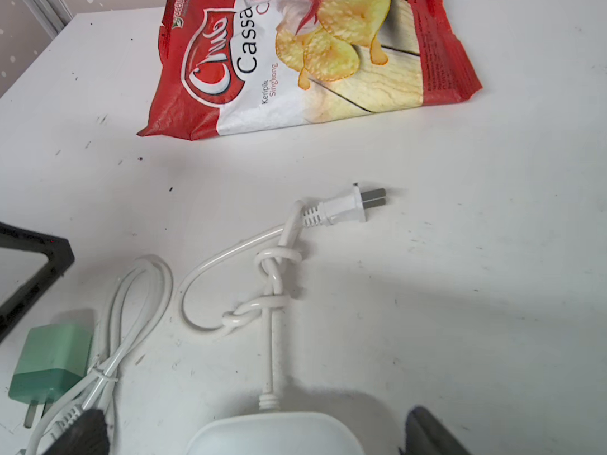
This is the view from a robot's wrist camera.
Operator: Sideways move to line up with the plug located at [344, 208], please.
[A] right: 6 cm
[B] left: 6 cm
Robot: A
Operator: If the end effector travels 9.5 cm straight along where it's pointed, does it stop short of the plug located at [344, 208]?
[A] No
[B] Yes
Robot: B
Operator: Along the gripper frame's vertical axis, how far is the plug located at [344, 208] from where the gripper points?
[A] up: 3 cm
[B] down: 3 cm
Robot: B
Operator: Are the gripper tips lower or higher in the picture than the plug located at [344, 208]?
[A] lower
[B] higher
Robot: A
